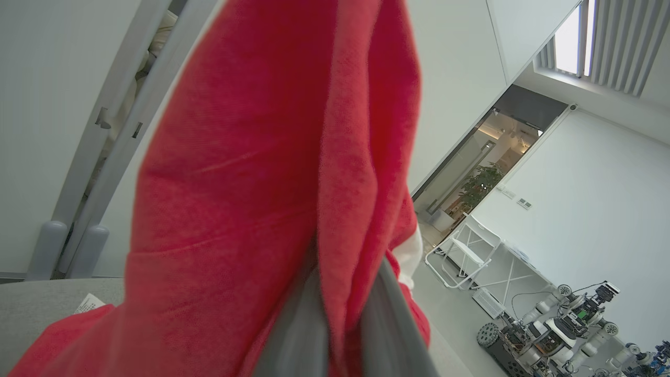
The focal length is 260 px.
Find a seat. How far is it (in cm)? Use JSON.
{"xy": [471, 225], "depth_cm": 302.2}
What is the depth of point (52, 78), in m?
0.380
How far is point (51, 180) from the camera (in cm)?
46.5
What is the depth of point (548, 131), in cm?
303.5
